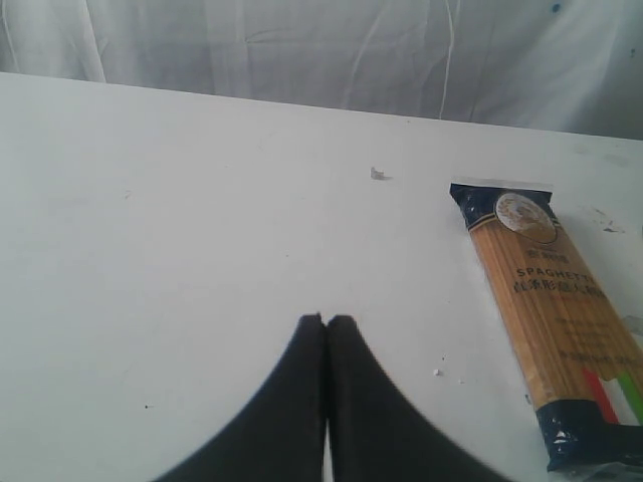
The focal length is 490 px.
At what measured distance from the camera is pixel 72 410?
282mm

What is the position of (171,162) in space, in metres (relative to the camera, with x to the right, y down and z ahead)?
(-0.162, -0.062, 0.540)

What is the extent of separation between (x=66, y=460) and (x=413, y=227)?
0.324 metres

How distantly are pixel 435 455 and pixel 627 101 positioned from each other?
804 mm

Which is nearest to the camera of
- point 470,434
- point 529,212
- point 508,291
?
point 470,434

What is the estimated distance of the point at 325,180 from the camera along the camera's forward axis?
20.84 inches

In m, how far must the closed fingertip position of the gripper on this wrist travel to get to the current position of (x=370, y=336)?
0.234

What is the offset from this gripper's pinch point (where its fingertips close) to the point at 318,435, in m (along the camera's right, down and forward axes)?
(-0.002, -0.001, -0.049)

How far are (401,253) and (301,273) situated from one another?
9.3 centimetres

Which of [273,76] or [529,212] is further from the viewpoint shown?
[273,76]

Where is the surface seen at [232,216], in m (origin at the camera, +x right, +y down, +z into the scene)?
(-0.081, -0.002, 0.461)

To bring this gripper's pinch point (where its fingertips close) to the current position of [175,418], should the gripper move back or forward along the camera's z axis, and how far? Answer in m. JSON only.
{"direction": "forward", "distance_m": 0.162}

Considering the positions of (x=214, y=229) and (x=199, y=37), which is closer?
(x=214, y=229)

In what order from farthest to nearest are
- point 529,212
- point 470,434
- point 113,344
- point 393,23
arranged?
point 393,23 > point 529,212 > point 113,344 > point 470,434

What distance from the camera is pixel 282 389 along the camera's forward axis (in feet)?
0.273

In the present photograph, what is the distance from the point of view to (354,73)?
2.549ft

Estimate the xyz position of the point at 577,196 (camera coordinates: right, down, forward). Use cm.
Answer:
(27.5, -2.4, 53.4)

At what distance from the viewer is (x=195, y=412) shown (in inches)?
11.26

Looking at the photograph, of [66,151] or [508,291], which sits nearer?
[508,291]

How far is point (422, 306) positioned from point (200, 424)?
7.08 inches

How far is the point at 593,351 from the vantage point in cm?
31.2

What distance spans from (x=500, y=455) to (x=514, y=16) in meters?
0.617

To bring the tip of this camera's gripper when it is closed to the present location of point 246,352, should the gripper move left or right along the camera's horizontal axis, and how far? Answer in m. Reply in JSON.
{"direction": "left", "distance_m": 0.050}

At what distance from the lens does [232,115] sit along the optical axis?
2.156 ft

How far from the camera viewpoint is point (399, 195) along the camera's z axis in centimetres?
51.4

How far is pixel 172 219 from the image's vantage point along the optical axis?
0.450m

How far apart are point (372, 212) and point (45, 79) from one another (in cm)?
54.4
